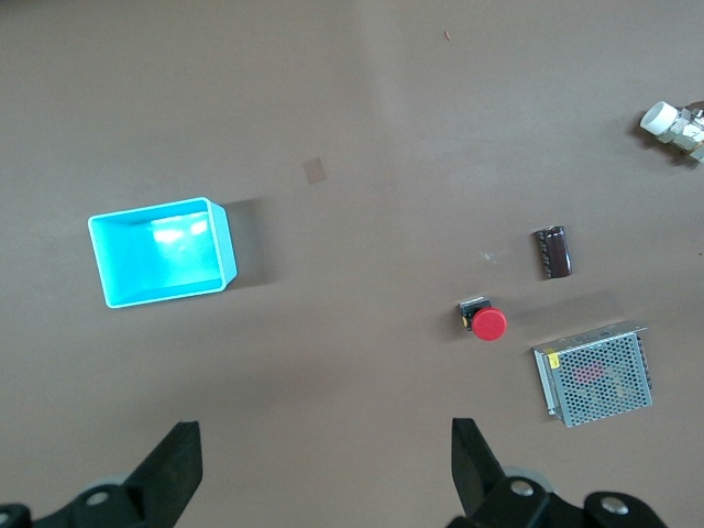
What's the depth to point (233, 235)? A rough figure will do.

about 22 inches

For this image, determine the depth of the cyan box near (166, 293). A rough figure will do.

about 21 inches

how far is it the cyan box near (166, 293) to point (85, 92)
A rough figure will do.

about 11 inches

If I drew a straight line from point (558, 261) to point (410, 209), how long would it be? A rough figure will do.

about 8 inches

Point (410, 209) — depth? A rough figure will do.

about 21 inches

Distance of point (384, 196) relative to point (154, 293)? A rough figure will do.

about 12 inches

